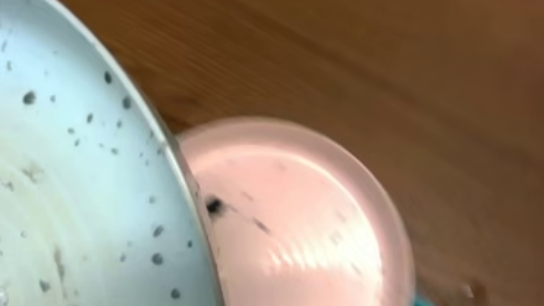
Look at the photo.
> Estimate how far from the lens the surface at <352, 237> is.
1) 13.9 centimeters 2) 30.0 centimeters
2
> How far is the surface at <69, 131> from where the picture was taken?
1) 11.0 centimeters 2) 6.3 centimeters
1
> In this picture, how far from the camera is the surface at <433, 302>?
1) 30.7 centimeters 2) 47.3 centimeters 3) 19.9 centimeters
1
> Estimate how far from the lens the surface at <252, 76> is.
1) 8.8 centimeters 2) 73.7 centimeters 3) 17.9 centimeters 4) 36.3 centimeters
4
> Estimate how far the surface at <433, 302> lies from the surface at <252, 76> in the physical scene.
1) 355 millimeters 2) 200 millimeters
2
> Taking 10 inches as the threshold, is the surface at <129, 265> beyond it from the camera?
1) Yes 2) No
2
